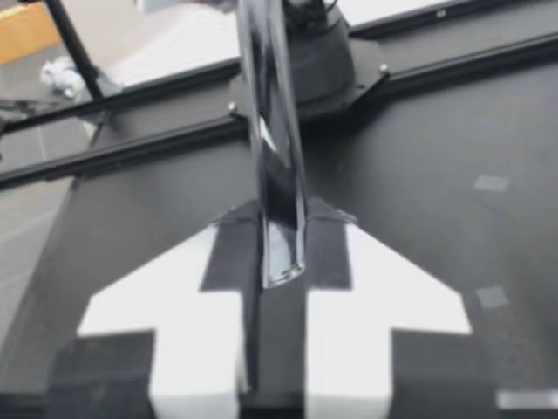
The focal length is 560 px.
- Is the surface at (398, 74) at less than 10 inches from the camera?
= no
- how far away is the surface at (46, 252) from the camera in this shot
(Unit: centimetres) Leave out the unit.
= 61.4
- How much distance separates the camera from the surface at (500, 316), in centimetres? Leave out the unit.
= 40.1
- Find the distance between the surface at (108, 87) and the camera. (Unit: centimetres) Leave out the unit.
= 87.5
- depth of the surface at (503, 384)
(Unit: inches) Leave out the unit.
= 14.2
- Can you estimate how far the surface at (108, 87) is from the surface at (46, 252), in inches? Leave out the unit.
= 14.1
